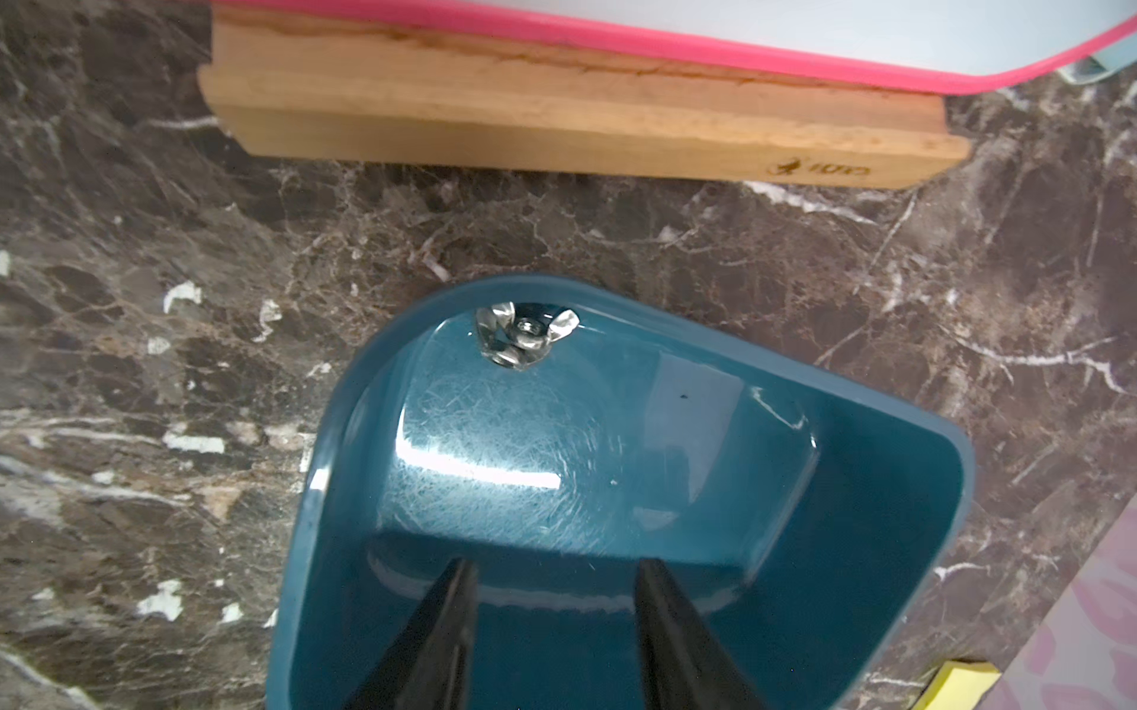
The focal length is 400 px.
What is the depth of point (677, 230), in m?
0.166
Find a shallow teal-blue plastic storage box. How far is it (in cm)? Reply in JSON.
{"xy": [673, 445], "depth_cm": 19.6}
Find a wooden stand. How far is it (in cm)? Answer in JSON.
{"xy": [317, 87], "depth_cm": 7.5}
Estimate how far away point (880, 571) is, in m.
0.182
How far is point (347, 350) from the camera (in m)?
0.148
